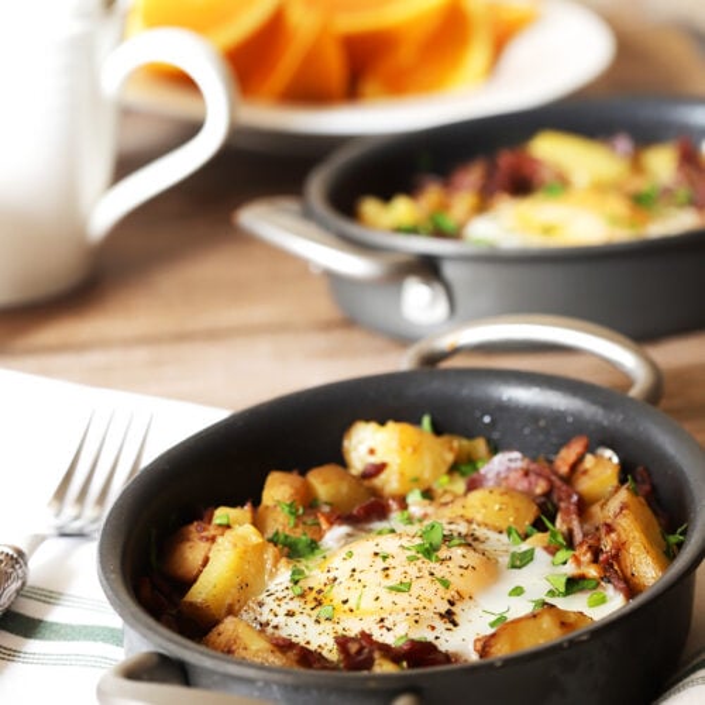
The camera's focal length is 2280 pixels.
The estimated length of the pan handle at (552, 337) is 6.9 centimetres.
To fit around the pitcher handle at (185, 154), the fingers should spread 4.6 centimetres.
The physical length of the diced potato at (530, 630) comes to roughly 2.7 centimetres.
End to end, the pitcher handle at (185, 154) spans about 8.2 centimetres.
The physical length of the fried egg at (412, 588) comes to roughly 8.9 centimetres.
